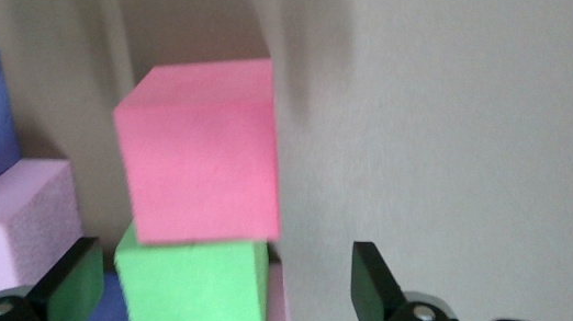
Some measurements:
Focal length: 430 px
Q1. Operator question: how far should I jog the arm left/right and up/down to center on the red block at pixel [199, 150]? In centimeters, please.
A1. Jog 1.0 cm left and 4.5 cm up.

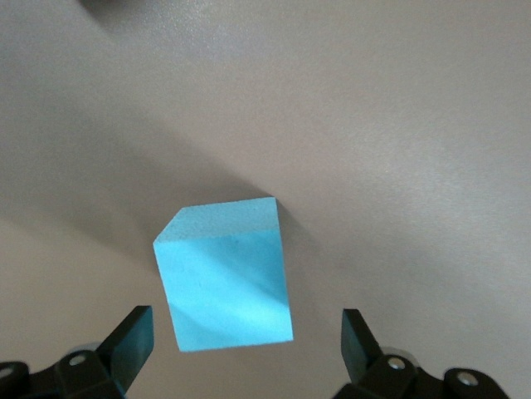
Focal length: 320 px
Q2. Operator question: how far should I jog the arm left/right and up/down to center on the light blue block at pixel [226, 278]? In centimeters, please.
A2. Jog 1.0 cm left and 2.7 cm up.

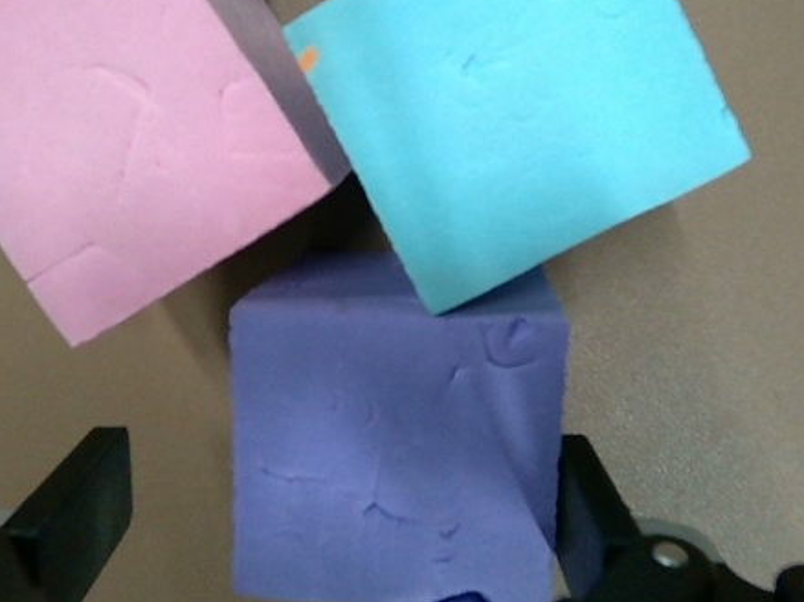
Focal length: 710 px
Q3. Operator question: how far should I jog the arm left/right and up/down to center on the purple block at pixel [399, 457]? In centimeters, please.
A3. Jog 1.3 cm right and 1.6 cm up.

